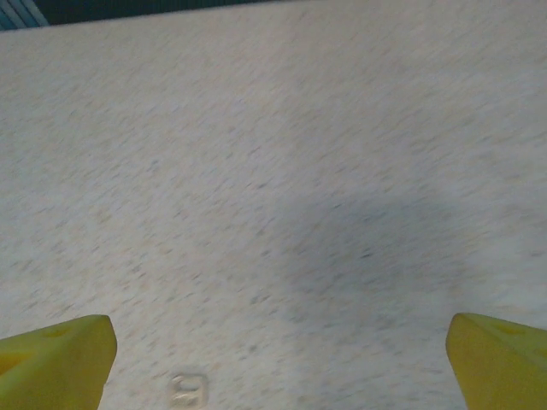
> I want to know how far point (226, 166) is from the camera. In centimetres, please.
approx. 30 cm
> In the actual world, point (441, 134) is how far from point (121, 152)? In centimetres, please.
approx. 30 cm
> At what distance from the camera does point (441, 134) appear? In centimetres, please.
approx. 29 cm
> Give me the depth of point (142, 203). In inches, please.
approx. 11 in
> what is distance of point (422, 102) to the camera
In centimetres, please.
approx. 31 cm
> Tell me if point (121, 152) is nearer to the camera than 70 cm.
yes
